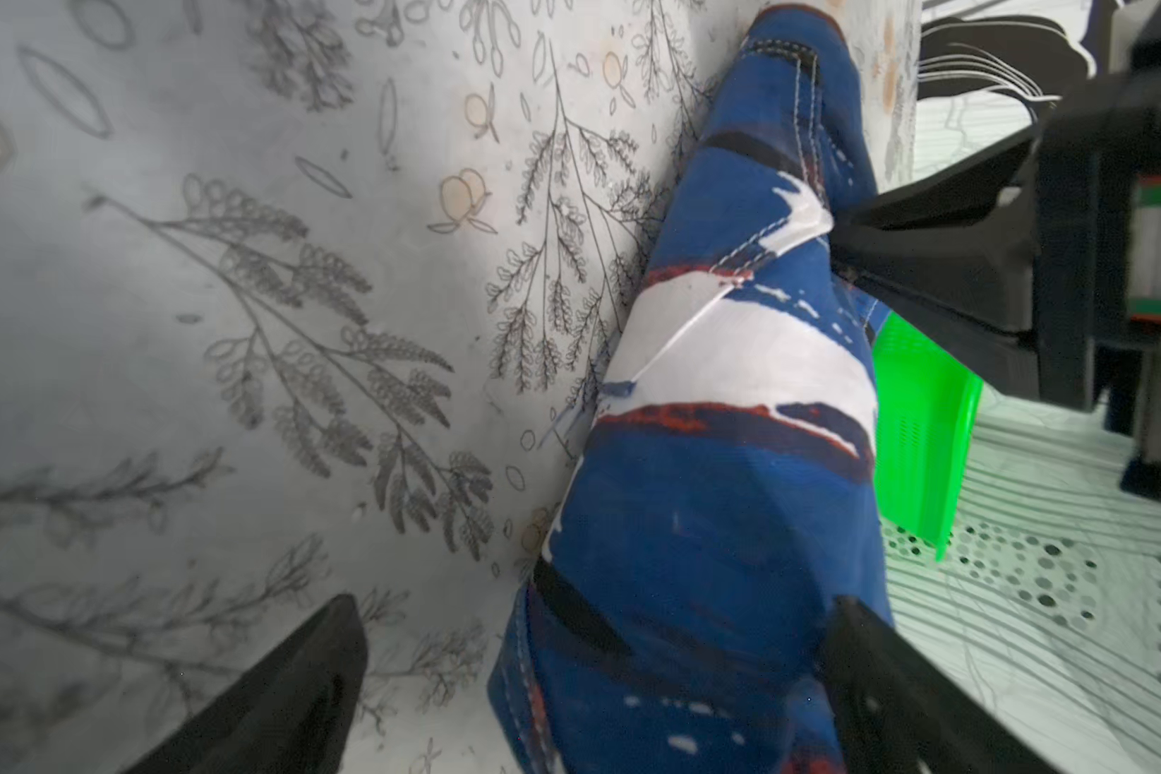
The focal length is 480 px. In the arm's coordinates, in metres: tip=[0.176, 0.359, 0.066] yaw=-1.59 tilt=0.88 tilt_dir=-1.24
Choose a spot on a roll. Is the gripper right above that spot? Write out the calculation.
Roll: pixel (728, 367)
Spot straight below the gripper: (450, 519)
Offset right in the image ≈ 0.050 m
Offset up in the image ≈ 0.041 m
Image right, in the arm's axes = (cos(yaw), sin(yaw)) = (cos(-1.59), sin(-1.59)) = (-0.019, -1.000)
Image up, in the arm's axes = (-sin(yaw), cos(yaw)) = (1.000, -0.019)
Move = offset right * image right + offset up * image up = 0.050 * (-0.019, -1.000) + 0.041 * (1.000, -0.019) = (0.040, -0.051) m
Goal = tip + move = (0.176, 0.359) + (0.040, -0.051) = (0.216, 0.308) m
Distance to move = sqrt(0.040^2 + (-0.051)^2) = 0.065 m
Lined up (within 0.02 m)? 0.065 >= 0.02, so no
